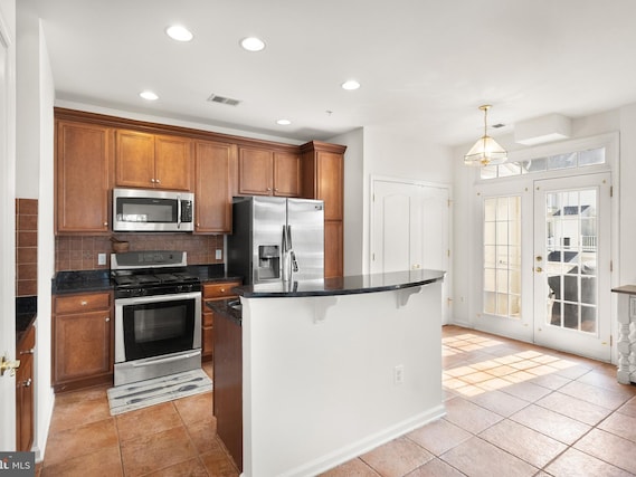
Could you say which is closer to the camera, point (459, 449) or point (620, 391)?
point (459, 449)

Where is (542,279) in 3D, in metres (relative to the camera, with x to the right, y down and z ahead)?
(2.75, 0.51, 4.62)

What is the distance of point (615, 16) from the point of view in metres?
2.27

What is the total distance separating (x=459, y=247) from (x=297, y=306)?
13.6ft

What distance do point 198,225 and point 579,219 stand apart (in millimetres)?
4265

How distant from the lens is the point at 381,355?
8.12 feet

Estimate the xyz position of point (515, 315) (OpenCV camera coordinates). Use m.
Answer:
(2.59, 1.01, 4.94)

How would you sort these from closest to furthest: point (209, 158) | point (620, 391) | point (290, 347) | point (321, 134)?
point (290, 347) < point (620, 391) < point (209, 158) < point (321, 134)

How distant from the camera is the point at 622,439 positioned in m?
2.52

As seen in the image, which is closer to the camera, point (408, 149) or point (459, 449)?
point (459, 449)

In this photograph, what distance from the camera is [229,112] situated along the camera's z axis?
406 cm

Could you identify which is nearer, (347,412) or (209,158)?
(347,412)

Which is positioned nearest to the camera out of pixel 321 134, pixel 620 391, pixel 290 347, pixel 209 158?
pixel 290 347

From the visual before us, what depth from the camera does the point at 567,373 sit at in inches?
147

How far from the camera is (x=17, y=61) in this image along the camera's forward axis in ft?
7.38

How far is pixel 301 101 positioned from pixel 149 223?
6.42 ft

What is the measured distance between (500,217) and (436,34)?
3262mm

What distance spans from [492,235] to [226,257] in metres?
3.58

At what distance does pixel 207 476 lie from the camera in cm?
213

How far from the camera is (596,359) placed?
163 inches

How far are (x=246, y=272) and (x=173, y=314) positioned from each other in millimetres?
861

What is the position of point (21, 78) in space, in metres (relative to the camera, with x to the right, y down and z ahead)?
(-1.79, -0.97, 2.26)

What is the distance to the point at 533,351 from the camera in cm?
443
